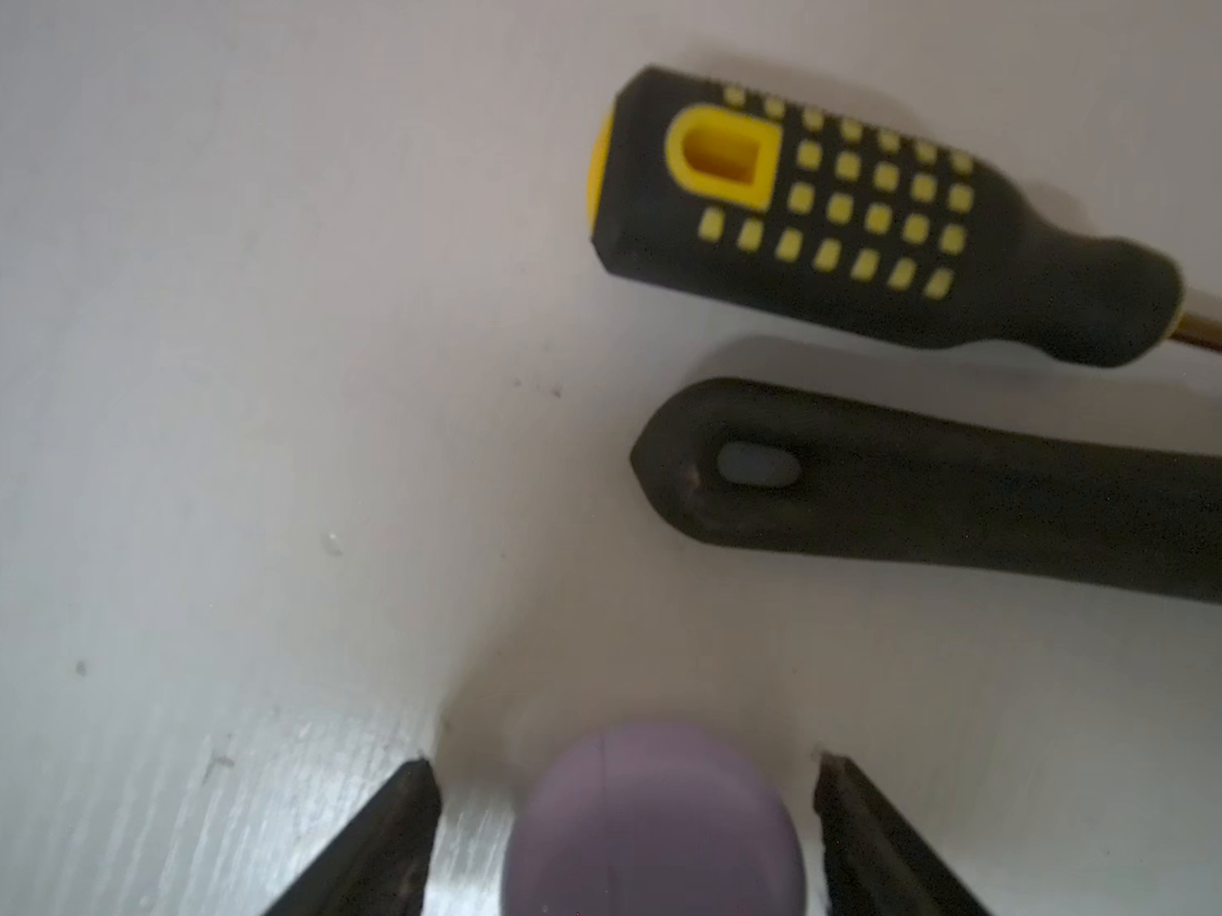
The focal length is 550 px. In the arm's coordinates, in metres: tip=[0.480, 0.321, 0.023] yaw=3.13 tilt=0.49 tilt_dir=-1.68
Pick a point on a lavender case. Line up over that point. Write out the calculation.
Lavender case: pixel (651, 851)
Going straight down, the gripper lands at: (620, 791)
Offset right in the image ≈ 0.004 m
Offset up in the image ≈ -0.003 m
Image right, in the arm's axes = (cos(yaw), sin(yaw)) = (cos(3.13), sin(3.13)) = (-1.000, 0.012)
Image up, in the arm's axes = (-sin(yaw), cos(yaw)) = (-0.012, -1.000)
Move = offset right × image right + offset up × image up = 0.004 × (-1.000, 0.012) + (-0.003) × (-0.012, -1.000) = (-0.004, 0.003) m
Target = tip + move = (0.480, 0.321) + (-0.004, 0.003) = (0.476, 0.324) m
Distance to move = √((-0.004)² + 0.003²) = 0.005 m
Lined up already (within 0.02 m)? 0.005 < 0.02, so yes
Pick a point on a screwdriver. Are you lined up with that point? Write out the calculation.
Screwdriver: pixel (877, 221)
Going straight down, the gripper lands at: (620, 791)
Offset right in the image ≈ 0.034 m
Offset up in the image ≈ 0.082 m
Image right, in the arm's axes = (cos(yaw), sin(yaw)) = (cos(3.13), sin(3.13)) = (-1.000, 0.012)
Image up, in the arm's axes = (-sin(yaw), cos(yaw)) = (-0.012, -1.000)
Move = offset right × image right + offset up × image up = 0.034 × (-1.000, 0.012) + 0.082 × (-0.012, -1.000) = (-0.035, -0.082) m
Target = tip + move = (0.480, 0.321) + (-0.035, -0.082) = (0.445, 0.239) m
Distance to move = √((-0.035)² + (-0.082)²) = 0.089 m
Lined up (within 0.02 m)? 0.089 ≥ 0.02, so no
